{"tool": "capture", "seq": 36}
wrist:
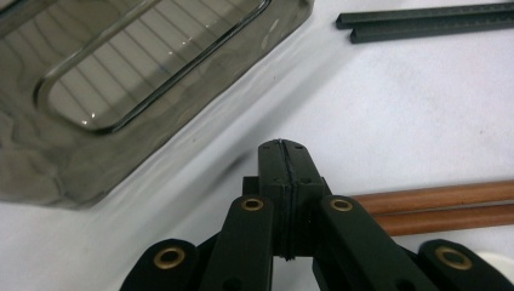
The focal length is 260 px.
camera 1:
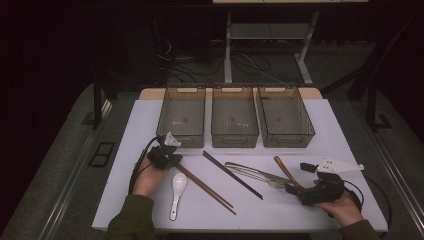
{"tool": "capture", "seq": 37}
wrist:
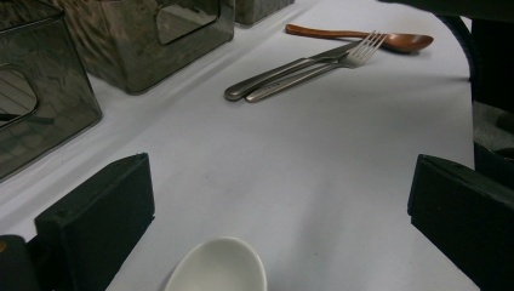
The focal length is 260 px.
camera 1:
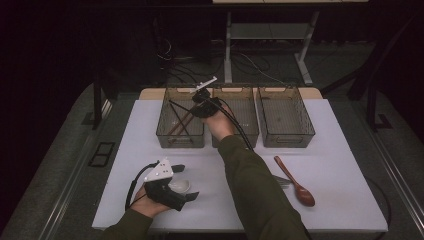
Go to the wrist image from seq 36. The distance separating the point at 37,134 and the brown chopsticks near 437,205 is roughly 13 centimetres.
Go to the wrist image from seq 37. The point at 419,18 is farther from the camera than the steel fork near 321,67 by 15 centimetres.
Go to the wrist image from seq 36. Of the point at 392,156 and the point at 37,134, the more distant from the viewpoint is the point at 392,156.
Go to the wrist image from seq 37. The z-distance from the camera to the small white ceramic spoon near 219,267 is 13 centimetres.
